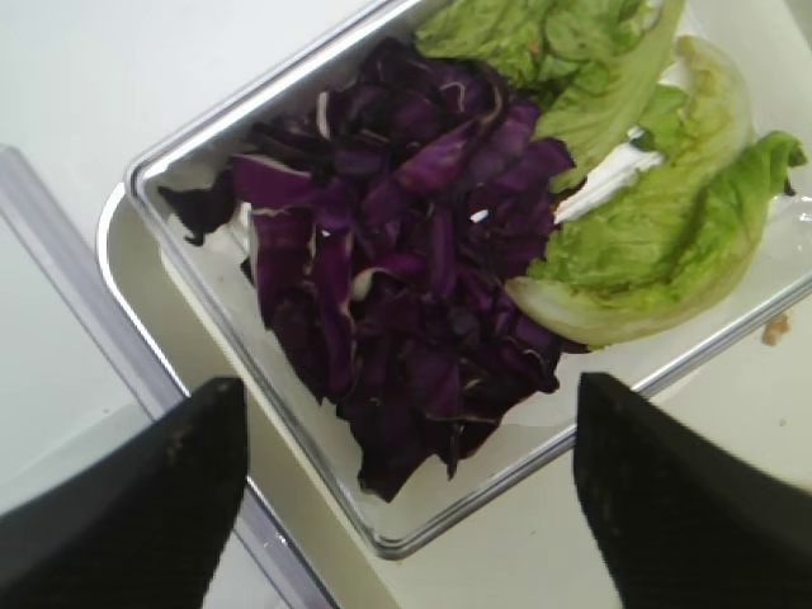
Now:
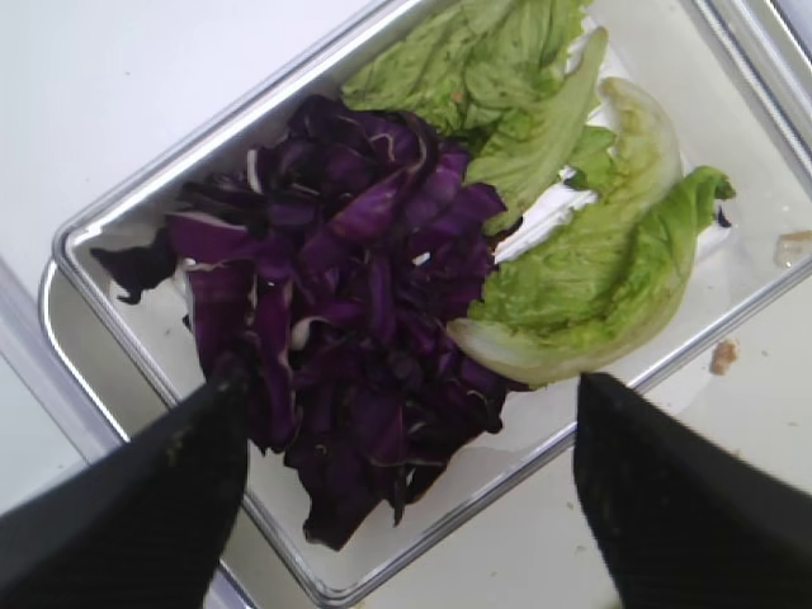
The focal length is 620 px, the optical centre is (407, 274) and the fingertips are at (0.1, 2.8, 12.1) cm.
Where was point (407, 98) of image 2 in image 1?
[481, 46]
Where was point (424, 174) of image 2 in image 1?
[495, 126]
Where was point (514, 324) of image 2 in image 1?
[575, 284]
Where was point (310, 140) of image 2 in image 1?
[380, 85]
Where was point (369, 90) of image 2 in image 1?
[443, 36]
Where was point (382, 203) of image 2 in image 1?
[451, 154]
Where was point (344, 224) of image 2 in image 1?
[410, 175]
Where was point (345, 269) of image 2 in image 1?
[407, 221]
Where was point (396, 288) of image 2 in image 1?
[458, 243]
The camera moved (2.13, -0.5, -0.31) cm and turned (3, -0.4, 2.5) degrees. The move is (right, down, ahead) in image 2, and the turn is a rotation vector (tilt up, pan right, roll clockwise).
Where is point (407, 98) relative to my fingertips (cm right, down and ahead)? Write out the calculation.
Same point in image 1: (481, 46)
Lens distortion: small
Corrected for the turn = (481, 46) rotated by (-3, 0.4, -2.5) degrees = (475, 79)
Disparity in x = 475 − 407 = 68 px
Pixels from centre = 475 − 407 = 68 px
Depth = (focal length × move right − pixels from centre × move ahead) ÷ disparity = (620 × 2.13 − 68 × (-0.31)) ÷ 68 = (1320.6 − (-21.08)) ÷ 68 = 1341.68 ÷ 68 = 19.7 cm
Right of the camera = (x − centre x) × depth ÷ focal length = (407 − 407) × 19.7 ÷ 620 = 0.0 cm
Down from the camera = (y − centre y) × depth ÷ focal length = (98 − 274) × 19.7 ÷ 620 = -5.6 cm
Offset = (right, down, depth) − fingertips = (0.0, -5.6, 19.7) − (0.1, 2.8, 12.1) = (-0.1, -8.4, 7.6) cm
Would closing now pinch that exact spot? no
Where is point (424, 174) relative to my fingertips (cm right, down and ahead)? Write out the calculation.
Same point in image 1: (495, 126)
Lens distortion: small
Corrected for the turn = (495, 126) rotated by (-3, 0.4, -2.5) degrees = (493, 156)
Disparity in x = 493 − 424 = 69 px
Pixels from centre = 493 − 407 = 86 px
Depth = (focal length × move right − pixels from centre × move ahead) ÷ disparity = (620 × 2.13 − 86 × (-0.31)) ÷ 69 = (1320.6 − (-26.66)) ÷ 69 = 1347.26 ÷ 69 = 19.5 cm
Right of the camera = (x − centre x) × depth ÷ focal length = (424 − 407) × 19.5 ÷ 620 = 0.5 cm
Down from the camera = (y − centre y) × depth ÷ focal length = (174 − 274) × 19.5 ÷ 620 = -3.1 cm
Offset = (right, down, depth) − fingertips = (0.5, -3.1, 19.5) − (0.1, 2.8, 12.1) = (0.4, -5.9, 7.4) cm
Would closing now pinch that exact spot? no
